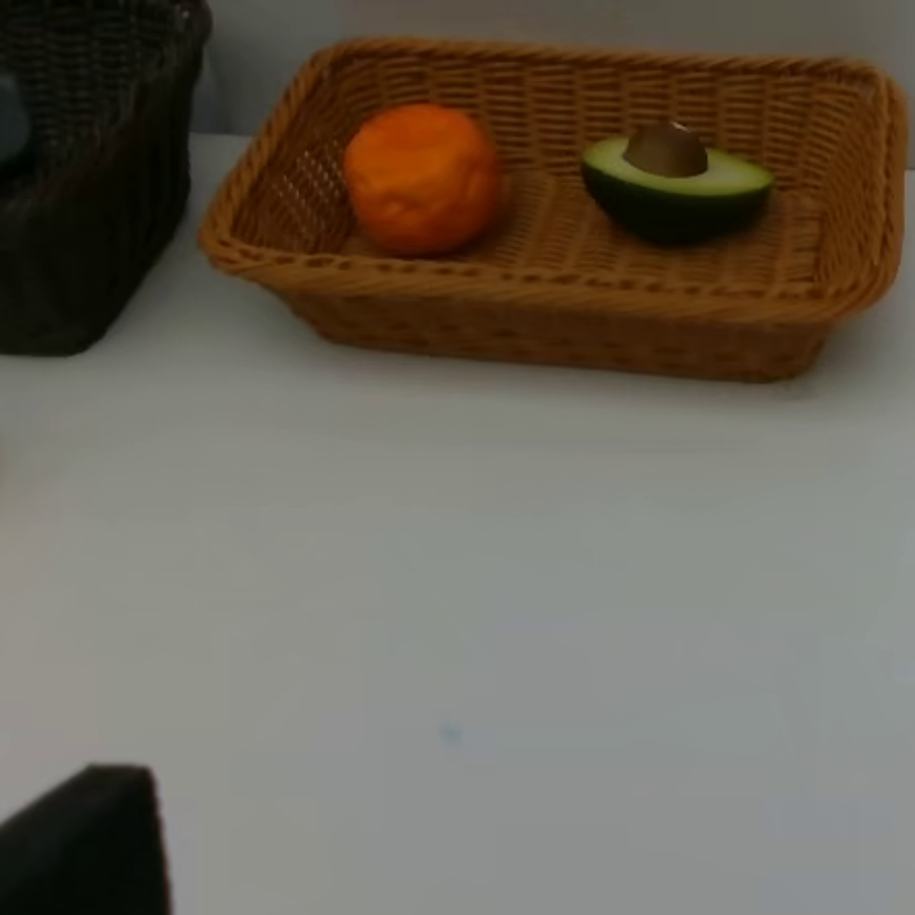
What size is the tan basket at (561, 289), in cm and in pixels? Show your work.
Physical span ≈ 29.6 cm
Edge pixels: (218, 192), (904, 225)
Apparent span = √((904 - 218)² + (225 - 192)²) = 687 px
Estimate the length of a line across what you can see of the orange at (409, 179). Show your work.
Physical span ≈ 7.1 cm
Edge pixels: (345, 179), (501, 179)
Apparent span = 501 - 345 = 156 px
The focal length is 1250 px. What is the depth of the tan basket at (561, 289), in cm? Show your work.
Distance from the camera = focal length · physical span / apparent span = 1250 · 29.6 / 687 = 53.9 cm
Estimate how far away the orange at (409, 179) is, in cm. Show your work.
Distance from the camera = focal length · physical span / apparent span = 1250 · 7.1 / 156 = 56.9 cm
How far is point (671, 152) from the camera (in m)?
0.581
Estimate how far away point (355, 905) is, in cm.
39.3
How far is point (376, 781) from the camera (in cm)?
42.4
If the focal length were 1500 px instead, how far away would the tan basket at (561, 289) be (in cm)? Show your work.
Distance from the camera = focal length · physical span / apparent span = 1500 · 29.6 / 687 = 64.6 cm
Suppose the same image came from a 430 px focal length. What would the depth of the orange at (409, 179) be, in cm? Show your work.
Distance from the camera = focal length · physical span / apparent span = 430 · 7.1 / 156 = 19.6 cm
